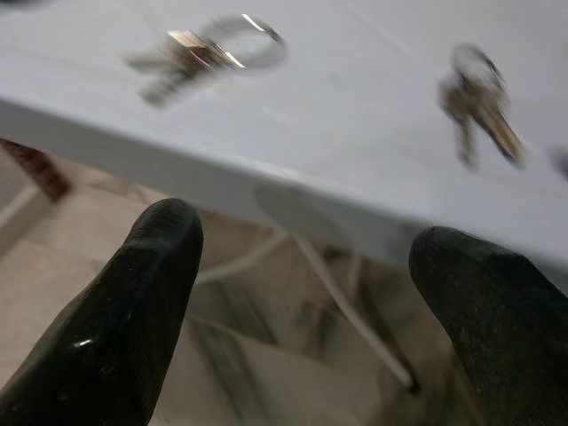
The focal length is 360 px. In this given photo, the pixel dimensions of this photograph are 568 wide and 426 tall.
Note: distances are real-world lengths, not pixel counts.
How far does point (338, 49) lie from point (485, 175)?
10.5cm

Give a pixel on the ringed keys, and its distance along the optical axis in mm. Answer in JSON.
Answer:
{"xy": [200, 49], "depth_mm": 198}

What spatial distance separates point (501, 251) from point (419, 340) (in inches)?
33.62

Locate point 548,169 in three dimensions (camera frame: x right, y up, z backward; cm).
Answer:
(11.2, 2.0, -15.3)

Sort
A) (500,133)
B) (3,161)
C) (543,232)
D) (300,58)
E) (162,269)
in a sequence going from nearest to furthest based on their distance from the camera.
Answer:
(162,269) → (543,232) → (500,133) → (300,58) → (3,161)

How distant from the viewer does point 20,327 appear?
817 mm

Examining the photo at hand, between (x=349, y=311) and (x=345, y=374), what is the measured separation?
17.1cm

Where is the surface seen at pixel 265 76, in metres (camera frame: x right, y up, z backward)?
(-0.011, 0.071, -0.186)

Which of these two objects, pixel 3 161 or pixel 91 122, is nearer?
pixel 91 122

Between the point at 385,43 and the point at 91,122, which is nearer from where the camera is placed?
the point at 91,122

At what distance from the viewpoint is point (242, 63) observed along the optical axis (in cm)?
19.2

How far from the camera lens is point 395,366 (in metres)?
0.79

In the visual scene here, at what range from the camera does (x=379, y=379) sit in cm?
81.1

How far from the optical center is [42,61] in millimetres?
193

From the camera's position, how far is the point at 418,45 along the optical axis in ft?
0.66

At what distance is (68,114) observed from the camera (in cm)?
17.1

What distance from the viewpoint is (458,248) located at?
83mm

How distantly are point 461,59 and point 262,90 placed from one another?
0.11 metres
